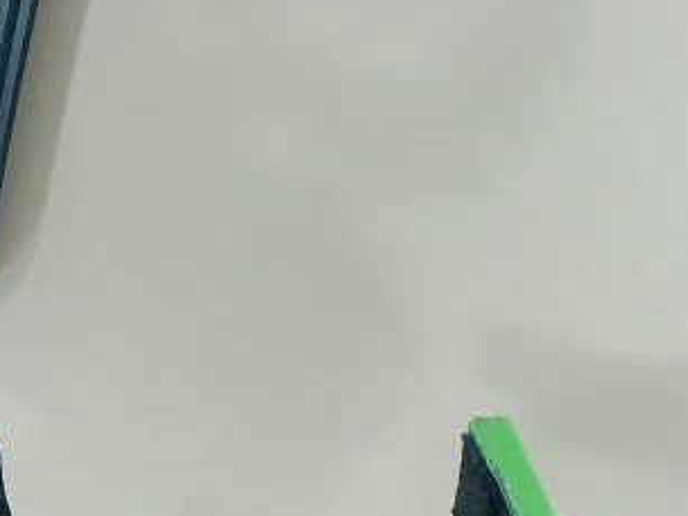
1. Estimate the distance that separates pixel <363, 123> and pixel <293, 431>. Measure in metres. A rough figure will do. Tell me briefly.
Between pixel <363, 123> and pixel <293, 431>, the distance is 0.11 metres.
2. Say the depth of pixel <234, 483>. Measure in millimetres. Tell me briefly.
The depth of pixel <234, 483> is 301 millimetres.
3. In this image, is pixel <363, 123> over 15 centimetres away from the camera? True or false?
true
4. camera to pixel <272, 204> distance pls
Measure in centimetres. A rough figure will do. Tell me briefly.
Along the camera's viewing axis, pixel <272, 204> is 27 centimetres out.
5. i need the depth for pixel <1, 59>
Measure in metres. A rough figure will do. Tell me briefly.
The camera sees pixel <1, 59> at a depth of 0.25 metres.
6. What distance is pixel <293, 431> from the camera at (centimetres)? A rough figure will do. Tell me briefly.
Pixel <293, 431> appears at a camera distance of 29 centimetres.
